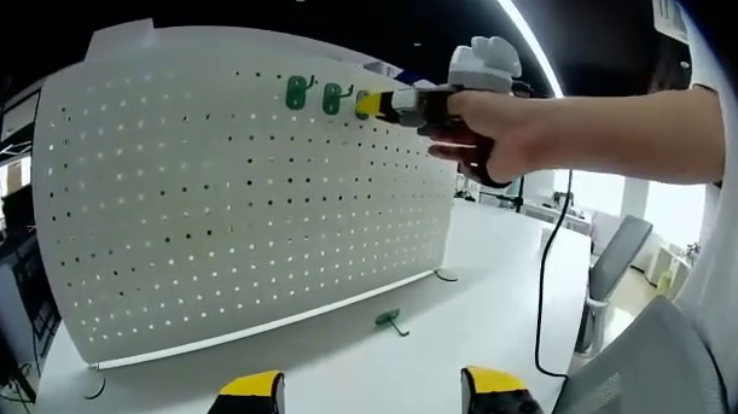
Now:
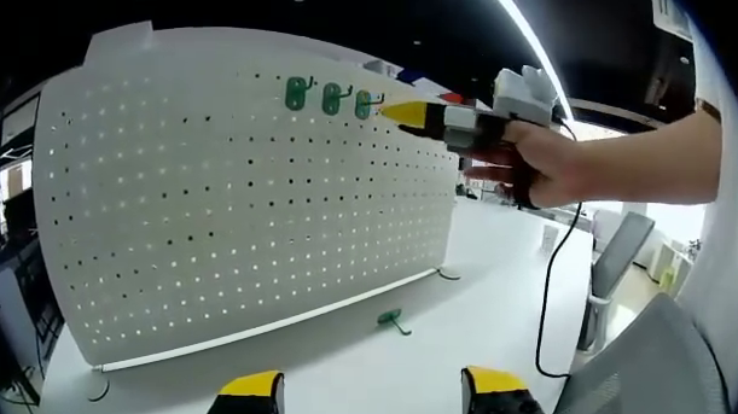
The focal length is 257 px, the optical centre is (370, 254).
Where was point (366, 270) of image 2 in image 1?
[364, 271]
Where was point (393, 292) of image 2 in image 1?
[391, 293]
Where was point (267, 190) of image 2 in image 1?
[266, 189]
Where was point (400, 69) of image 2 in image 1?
[400, 70]
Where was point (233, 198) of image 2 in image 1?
[232, 197]
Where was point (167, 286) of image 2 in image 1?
[164, 285]
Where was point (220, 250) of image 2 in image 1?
[218, 249]
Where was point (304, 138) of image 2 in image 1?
[304, 137]
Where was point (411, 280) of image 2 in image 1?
[409, 281]
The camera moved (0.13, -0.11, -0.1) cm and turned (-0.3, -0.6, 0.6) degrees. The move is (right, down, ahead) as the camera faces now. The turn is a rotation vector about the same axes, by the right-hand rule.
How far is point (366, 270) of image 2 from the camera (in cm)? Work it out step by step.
Match in image 1: (364, 271)
Lens distortion: small
Corrected for the turn = (364, 271) rotated by (0.3, 0.6, -0.6) degrees = (367, 270)
Shift in x = 367 − 366 = 1 px, too small to triangulate
Estimated depth ≈ 43.3 cm
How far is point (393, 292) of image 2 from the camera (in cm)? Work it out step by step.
Match in image 1: (391, 293)
Lens distortion: small
Corrected for the turn = (391, 293) rotated by (0.3, 0.6, -0.6) degrees = (394, 291)
Shift in x = 394 − 393 = 1 px, too small to triangulate
Estimated depth ≈ 47.7 cm
